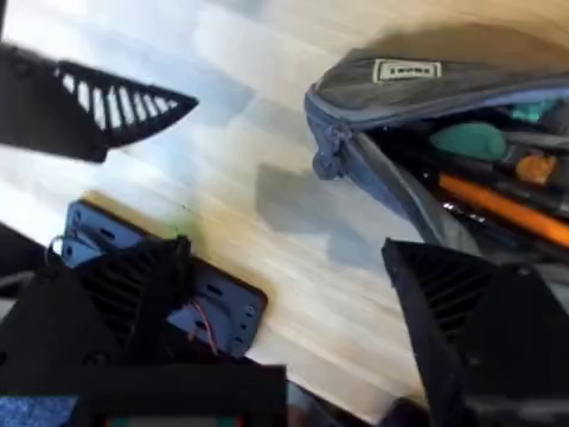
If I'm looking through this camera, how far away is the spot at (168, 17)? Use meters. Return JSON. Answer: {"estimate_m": 0.315}
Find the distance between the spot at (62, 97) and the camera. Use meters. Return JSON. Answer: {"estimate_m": 0.196}
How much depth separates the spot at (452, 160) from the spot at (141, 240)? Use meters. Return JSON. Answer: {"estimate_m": 0.117}
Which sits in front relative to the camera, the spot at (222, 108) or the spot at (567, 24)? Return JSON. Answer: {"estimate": "spot at (567, 24)"}
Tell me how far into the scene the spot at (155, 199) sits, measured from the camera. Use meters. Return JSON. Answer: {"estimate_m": 0.371}
